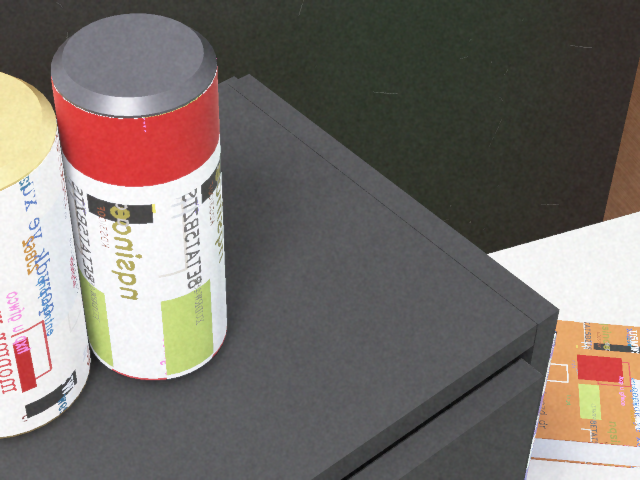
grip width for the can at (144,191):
5.1cm.
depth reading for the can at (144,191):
44.4cm.
